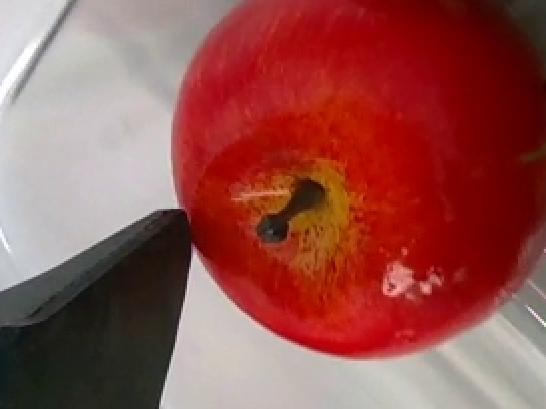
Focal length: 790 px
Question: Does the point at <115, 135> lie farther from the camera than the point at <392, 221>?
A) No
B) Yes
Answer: B)

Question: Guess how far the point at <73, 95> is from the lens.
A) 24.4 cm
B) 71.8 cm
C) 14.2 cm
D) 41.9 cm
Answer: A)

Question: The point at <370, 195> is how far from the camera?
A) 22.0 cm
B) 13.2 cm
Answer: B)

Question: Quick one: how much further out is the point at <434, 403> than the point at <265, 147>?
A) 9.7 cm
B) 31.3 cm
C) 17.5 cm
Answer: A)

